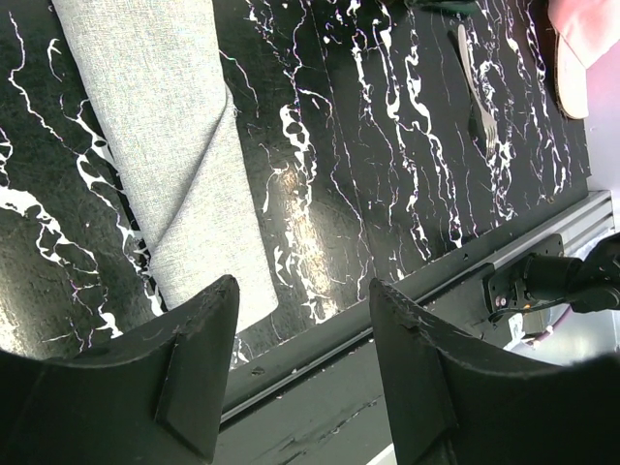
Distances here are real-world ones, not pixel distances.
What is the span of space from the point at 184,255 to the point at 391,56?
307 millimetres

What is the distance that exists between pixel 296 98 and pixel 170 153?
5.24 inches

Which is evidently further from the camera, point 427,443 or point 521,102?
point 521,102

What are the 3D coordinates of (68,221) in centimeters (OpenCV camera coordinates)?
(-16.5, -1.0, 25.3)

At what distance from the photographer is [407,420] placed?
3.84 inches

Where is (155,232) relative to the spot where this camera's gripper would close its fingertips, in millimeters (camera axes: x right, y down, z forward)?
(-107, -21, 114)

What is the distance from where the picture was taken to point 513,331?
1.733 ft

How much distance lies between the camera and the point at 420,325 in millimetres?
95

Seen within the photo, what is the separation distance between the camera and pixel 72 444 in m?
0.049

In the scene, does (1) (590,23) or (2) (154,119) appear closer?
(2) (154,119)

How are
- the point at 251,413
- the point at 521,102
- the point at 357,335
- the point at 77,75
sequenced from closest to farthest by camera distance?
the point at 77,75 < the point at 251,413 < the point at 357,335 < the point at 521,102

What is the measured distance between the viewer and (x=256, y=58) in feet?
1.063

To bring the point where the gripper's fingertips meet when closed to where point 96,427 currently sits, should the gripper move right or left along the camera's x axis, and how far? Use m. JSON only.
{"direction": "left", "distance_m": 0.029}

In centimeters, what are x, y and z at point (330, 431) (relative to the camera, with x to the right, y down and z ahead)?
(1.9, 19.0, 36.5)

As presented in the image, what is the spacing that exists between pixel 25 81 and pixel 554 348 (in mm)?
724

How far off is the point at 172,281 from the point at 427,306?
11.56 inches

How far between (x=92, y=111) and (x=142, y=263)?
113mm

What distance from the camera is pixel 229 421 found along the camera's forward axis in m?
0.317

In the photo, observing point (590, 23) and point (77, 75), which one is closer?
point (77, 75)

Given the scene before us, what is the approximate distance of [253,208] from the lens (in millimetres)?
303

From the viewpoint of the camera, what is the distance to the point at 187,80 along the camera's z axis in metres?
0.272

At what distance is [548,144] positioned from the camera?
0.582m

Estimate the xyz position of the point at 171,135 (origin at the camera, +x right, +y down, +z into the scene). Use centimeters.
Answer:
(-10.1, -7.3, 27.2)

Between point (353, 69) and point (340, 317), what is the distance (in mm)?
250

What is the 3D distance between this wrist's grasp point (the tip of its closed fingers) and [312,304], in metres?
0.213

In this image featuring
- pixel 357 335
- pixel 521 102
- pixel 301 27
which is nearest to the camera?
pixel 301 27

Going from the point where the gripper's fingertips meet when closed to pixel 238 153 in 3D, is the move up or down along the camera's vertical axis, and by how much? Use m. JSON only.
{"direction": "up", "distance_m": 0.085}
